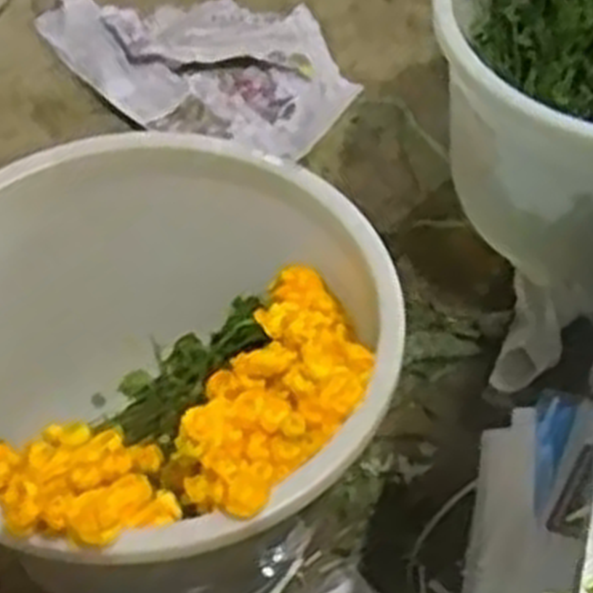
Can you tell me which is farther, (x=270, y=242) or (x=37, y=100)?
(x=37, y=100)

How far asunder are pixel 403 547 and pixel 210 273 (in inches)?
18.82

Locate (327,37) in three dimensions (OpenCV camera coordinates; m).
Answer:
(0.066, -0.540, 2.327)

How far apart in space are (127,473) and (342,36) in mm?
1422

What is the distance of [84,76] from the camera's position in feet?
7.395

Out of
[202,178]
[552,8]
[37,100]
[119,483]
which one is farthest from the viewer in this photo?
[37,100]

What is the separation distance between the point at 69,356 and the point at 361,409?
1.781 ft

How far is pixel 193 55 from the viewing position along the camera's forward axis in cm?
222.6

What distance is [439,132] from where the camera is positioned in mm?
2104

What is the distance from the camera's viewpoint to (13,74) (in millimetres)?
2238

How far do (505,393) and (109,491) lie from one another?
74.3cm

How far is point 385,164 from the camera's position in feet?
6.852

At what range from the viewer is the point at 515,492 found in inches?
50.56

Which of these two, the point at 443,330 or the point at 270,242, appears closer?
the point at 270,242

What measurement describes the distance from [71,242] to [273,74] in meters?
0.869

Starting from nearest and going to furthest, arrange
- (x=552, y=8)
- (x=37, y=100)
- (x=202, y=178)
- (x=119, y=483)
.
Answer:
1. (x=119, y=483)
2. (x=202, y=178)
3. (x=552, y=8)
4. (x=37, y=100)

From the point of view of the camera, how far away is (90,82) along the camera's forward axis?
88.11 inches

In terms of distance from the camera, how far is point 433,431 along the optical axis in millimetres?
1696

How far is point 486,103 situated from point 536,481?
62.0cm

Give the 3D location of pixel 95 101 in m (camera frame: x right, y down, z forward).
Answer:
(-0.397, -0.386, 2.245)

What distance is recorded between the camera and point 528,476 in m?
1.288

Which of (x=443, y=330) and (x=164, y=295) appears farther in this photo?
(x=443, y=330)

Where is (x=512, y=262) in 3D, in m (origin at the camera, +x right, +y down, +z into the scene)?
(0.373, -0.060, 1.896)
